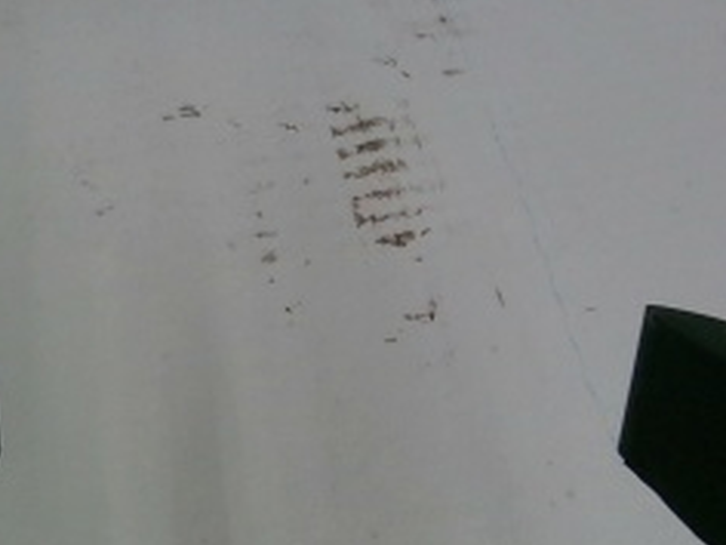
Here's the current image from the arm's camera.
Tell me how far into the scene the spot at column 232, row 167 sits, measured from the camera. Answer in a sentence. Its depth is about 10.9in.
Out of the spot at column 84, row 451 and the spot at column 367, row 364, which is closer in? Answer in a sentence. I'd say the spot at column 84, row 451.
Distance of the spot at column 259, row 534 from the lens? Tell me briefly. 8.8in or so.
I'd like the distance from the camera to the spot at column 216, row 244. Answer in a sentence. The camera is 10.3in from the spot at column 216, row 244.
